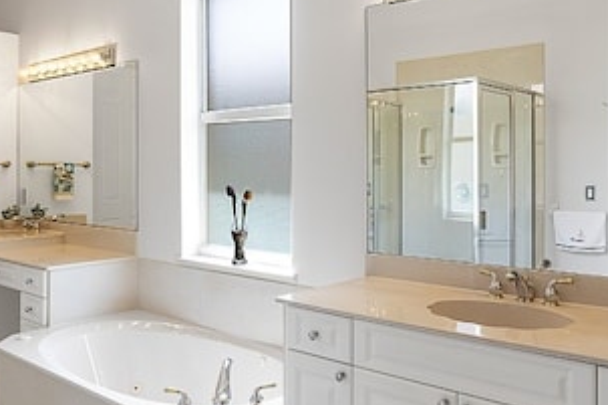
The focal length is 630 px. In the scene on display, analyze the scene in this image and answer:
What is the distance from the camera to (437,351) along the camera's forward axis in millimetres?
1786

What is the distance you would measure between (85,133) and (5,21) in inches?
62.2

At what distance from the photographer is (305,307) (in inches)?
84.2

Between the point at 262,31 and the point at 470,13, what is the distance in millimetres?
1345

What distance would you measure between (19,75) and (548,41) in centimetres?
422

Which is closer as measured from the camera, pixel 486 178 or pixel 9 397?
pixel 486 178

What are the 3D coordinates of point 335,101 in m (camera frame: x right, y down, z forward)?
(0.14, -0.45, 2.75)

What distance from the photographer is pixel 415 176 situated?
97.8 inches

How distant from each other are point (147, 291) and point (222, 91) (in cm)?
128

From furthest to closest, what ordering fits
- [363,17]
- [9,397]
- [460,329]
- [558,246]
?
[9,397] > [363,17] > [558,246] > [460,329]

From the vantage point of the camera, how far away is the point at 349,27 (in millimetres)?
2683

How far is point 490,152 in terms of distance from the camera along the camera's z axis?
225 cm

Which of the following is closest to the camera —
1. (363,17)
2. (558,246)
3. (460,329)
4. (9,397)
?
(460,329)

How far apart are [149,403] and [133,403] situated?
58 mm

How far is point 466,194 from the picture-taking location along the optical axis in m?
2.33

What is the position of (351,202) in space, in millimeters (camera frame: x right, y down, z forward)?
(212, -3, 2716)

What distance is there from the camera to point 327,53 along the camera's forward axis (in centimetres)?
277

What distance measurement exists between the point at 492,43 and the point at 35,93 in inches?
146

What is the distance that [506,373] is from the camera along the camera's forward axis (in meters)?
1.65

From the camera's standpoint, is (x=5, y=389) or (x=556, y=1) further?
(x=5, y=389)

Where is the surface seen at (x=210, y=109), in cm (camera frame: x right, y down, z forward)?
(-52, -53, 362)

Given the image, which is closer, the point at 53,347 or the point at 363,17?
the point at 363,17

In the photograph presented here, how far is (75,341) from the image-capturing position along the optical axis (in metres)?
3.39
